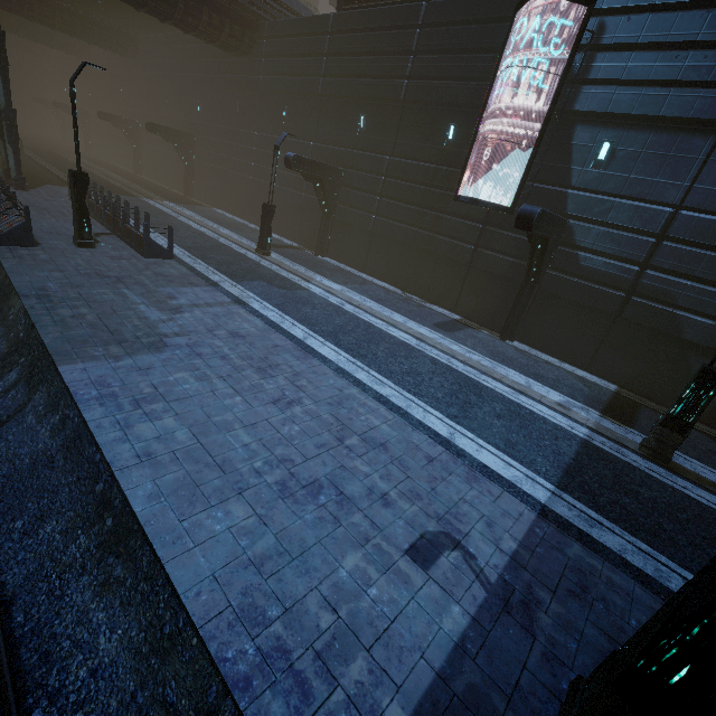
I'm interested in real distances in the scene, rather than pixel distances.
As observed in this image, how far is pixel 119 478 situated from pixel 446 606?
454 centimetres

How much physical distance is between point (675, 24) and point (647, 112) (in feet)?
7.41

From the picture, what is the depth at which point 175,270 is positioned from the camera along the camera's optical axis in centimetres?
1309

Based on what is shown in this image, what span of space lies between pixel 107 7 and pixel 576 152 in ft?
121

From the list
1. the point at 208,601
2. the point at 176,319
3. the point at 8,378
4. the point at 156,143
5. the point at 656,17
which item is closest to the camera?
the point at 208,601

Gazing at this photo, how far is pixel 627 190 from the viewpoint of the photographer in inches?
478

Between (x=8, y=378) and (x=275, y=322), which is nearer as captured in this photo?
(x=8, y=378)

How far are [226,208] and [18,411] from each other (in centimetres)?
2623

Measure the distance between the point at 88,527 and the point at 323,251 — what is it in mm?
19002

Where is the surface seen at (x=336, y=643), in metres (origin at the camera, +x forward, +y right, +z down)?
(3.70, -0.23, 2.95)

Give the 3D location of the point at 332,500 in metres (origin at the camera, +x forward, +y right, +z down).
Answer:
(5.35, -0.38, 2.13)

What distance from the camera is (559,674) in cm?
395

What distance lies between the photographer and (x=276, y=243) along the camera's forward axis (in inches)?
875

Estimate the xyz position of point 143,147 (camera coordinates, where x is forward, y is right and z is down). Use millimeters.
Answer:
(36875, -22067, -21722)

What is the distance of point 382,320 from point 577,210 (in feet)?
26.6

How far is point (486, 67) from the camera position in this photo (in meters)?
14.2

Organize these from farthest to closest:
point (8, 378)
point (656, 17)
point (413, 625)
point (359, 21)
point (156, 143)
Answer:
point (156, 143) > point (359, 21) > point (656, 17) > point (8, 378) > point (413, 625)

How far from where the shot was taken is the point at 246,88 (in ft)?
79.8

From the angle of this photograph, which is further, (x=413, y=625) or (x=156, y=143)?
(x=156, y=143)

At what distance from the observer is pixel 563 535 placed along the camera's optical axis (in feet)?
19.1

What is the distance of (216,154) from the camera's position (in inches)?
1107

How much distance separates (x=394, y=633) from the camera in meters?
3.91
